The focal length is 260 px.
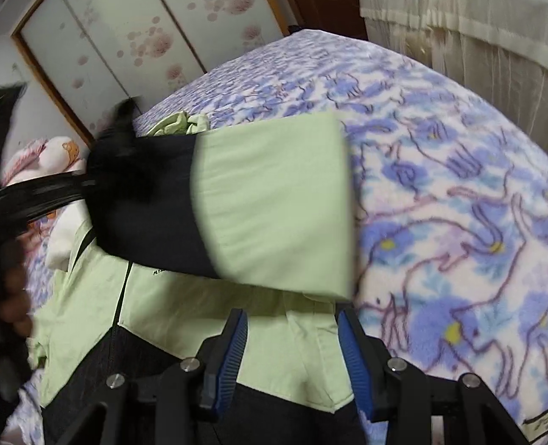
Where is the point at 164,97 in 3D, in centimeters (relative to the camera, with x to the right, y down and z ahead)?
(-97.5, -112.4, 197.3)

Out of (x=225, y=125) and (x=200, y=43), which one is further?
(x=200, y=43)

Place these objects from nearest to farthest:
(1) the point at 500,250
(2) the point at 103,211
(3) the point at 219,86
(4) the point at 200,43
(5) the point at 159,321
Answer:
(1) the point at 500,250, (2) the point at 103,211, (5) the point at 159,321, (3) the point at 219,86, (4) the point at 200,43

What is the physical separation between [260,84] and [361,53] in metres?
0.273

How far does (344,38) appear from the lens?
26.71 inches

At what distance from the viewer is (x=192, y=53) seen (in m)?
1.732

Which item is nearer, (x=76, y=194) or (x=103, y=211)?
(x=76, y=194)

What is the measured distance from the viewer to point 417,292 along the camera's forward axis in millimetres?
165

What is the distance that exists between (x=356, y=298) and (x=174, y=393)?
0.523 ft

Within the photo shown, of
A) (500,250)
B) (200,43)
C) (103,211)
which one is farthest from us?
(200,43)

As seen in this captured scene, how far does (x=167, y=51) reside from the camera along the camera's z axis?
5.499 feet

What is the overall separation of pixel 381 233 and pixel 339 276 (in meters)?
0.069

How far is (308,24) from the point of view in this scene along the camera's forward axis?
2.036 meters

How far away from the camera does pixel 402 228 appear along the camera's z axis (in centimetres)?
20.5

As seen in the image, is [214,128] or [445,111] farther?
[214,128]

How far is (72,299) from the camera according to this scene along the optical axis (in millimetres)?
371

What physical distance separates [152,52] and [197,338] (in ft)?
7.578

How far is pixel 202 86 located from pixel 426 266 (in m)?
1.233

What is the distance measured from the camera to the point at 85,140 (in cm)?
204.1

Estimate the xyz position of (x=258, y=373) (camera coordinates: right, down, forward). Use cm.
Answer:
(-1.3, 11.1, 16.9)

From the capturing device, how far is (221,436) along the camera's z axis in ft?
0.470

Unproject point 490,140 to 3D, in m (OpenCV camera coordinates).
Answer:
(0.253, -0.106, 0.218)

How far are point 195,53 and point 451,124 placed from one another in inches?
83.97
